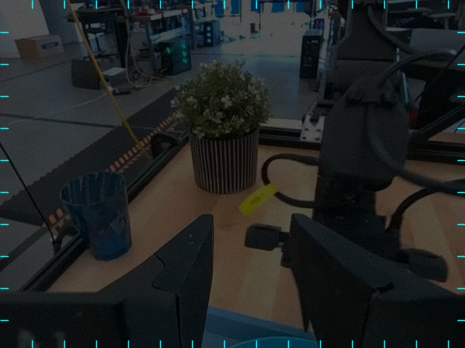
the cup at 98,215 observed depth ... 16.7 in
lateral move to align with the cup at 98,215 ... 7.2 in to the left
